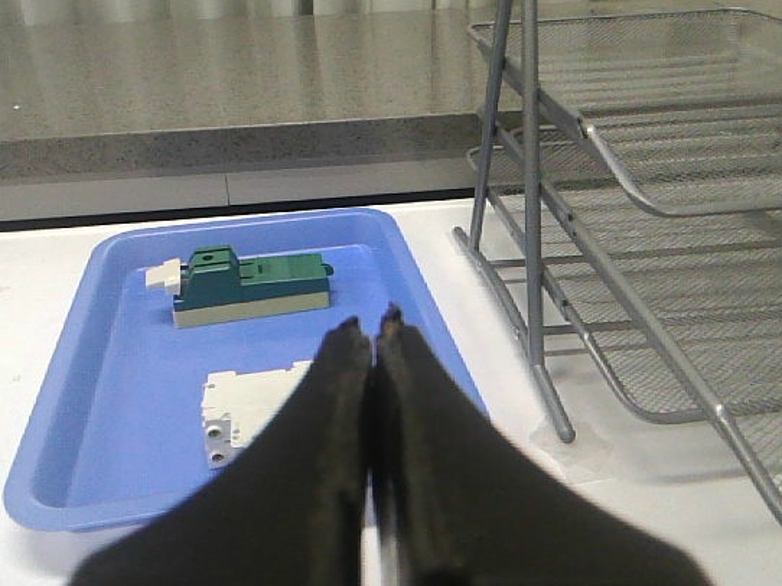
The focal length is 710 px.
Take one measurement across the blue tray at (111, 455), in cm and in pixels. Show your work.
Real size ≈ 27.5 cm
Edges: (33, 410), (424, 281)
Apparent size = √((424 − 33)² + (410 − 281)²) = 412 px
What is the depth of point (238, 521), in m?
0.066
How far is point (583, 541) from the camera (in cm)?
6.3
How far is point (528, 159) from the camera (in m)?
0.441
